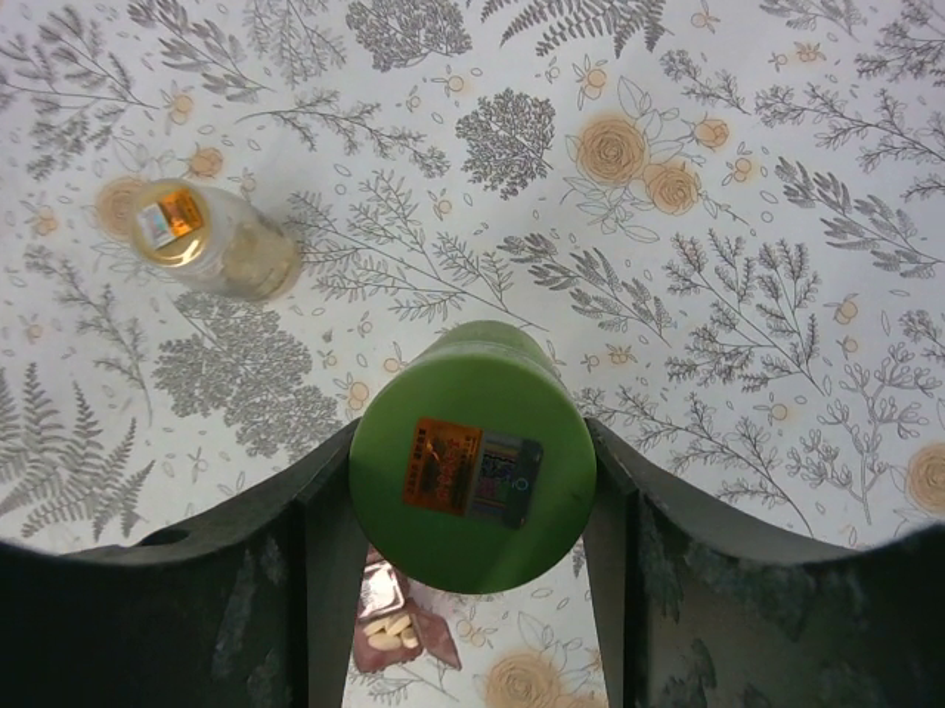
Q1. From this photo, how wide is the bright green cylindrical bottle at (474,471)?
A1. 5.0 centimetres.

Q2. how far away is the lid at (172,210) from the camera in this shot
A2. 24.5 centimetres.

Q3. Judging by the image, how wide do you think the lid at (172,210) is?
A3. 3.3 centimetres.

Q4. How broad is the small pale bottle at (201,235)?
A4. 4.9 centimetres.

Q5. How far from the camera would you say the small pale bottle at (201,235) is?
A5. 24.6 centimetres.

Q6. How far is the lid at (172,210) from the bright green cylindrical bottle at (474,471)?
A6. 20.5 centimetres.

